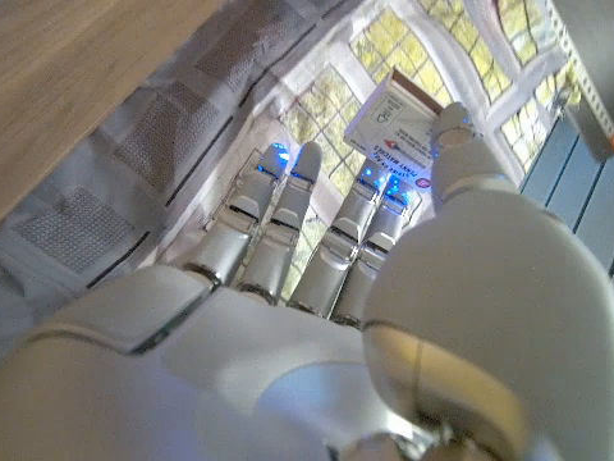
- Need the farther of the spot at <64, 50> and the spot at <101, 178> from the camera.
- the spot at <101, 178>
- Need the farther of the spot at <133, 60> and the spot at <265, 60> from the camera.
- the spot at <265, 60>
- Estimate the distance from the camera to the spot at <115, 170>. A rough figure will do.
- 51 centimeters
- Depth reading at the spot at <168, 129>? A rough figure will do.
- 51 centimeters
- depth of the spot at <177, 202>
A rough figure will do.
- 51 centimeters
